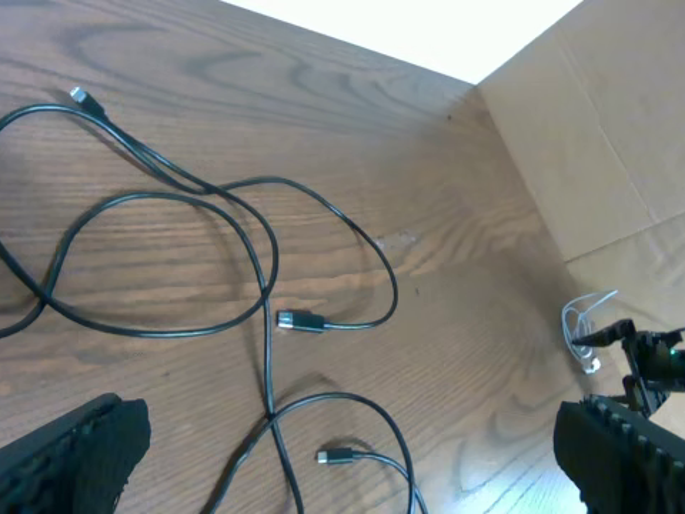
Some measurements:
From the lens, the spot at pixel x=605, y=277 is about 85 cm away.
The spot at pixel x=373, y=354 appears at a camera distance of 44 cm.
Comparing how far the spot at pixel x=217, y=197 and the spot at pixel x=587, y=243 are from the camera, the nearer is the spot at pixel x=217, y=197.
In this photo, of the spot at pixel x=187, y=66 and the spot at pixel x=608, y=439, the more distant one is the spot at pixel x=187, y=66.
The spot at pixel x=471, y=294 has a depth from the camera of 61 cm.
